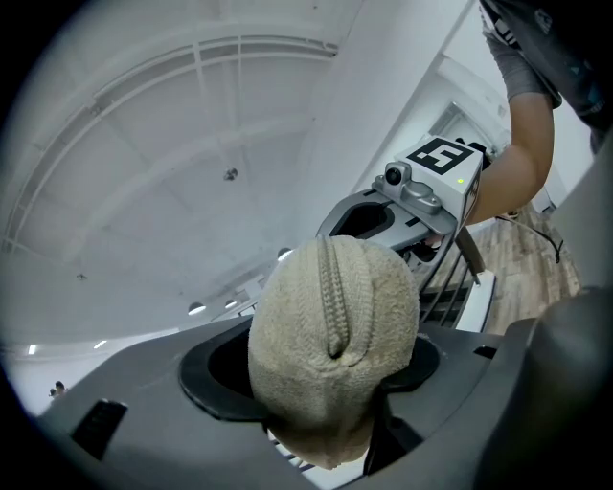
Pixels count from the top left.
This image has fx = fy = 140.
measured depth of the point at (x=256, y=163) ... 2.48 m
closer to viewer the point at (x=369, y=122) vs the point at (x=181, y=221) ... the point at (x=369, y=122)
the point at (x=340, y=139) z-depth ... 2.07 m
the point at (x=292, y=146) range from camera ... 2.57 m
